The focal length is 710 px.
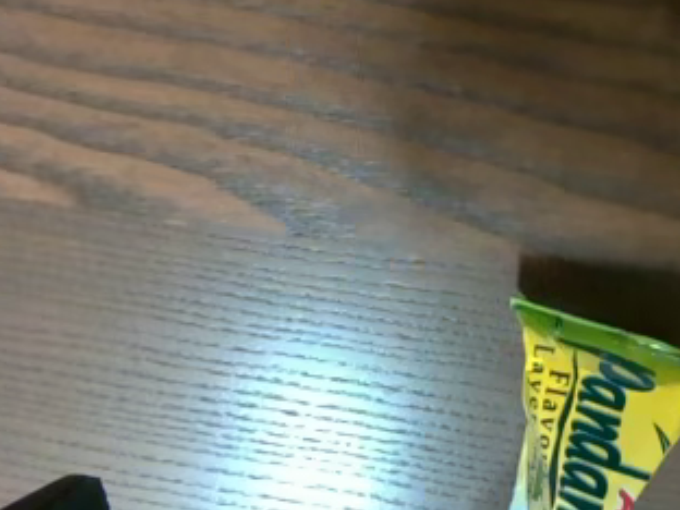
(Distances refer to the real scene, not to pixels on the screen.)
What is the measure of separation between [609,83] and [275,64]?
8.6cm

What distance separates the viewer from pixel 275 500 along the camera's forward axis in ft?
0.69

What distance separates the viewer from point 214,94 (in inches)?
7.65

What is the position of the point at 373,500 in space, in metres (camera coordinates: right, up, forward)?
(0.010, -0.072, 0.206)

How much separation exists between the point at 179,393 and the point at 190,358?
1.1 cm

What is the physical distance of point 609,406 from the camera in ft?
0.52

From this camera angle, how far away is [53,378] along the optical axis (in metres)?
0.22

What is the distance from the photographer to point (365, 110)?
7.38 inches

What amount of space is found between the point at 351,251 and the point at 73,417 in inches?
3.87

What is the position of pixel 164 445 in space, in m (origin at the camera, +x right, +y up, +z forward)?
(-0.051, -0.056, 0.215)

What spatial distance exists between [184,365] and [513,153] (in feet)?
0.36

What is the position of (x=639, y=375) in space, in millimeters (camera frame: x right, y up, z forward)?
(70, -28, 159)

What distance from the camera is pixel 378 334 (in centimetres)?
19.7

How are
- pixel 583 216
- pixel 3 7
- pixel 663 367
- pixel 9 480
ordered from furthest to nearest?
1. pixel 9 480
2. pixel 3 7
3. pixel 583 216
4. pixel 663 367

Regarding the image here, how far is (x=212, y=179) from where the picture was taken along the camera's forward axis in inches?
7.81

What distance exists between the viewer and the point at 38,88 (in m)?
0.20

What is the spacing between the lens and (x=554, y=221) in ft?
0.60

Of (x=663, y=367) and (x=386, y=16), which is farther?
(x=386, y=16)

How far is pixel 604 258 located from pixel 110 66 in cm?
14.2

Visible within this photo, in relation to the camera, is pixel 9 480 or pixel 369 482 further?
pixel 9 480

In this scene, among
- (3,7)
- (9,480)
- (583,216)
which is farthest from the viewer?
(9,480)

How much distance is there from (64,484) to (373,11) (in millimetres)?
135

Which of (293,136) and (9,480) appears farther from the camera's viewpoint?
(9,480)
